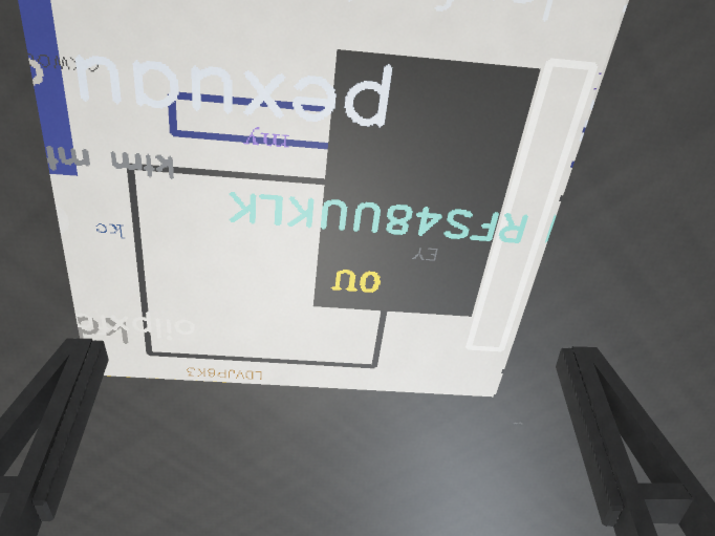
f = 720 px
[request] Figure out whether the book at (312, 170) or the spot at (24, 365) is nearer the camera.
[reply] That's the book at (312, 170).
[request] What distance separates the spot at (41, 47) from the camera? In cm, please.
[reply] Roughly 14.6 cm.
[request] Which one is farther, camera-wise: the spot at (604, 187) or the spot at (423, 384)?
[reply] The spot at (423, 384) is farther.
[request] I need to know which of the spot at (630, 330) and the spot at (387, 101) is farther from the camera.
[reply] That would be the spot at (630, 330).
[request] Judging from the image, how far is the spot at (423, 384) from the book at (312, 170)? In cm, please.
[reply] roughly 7.9 cm
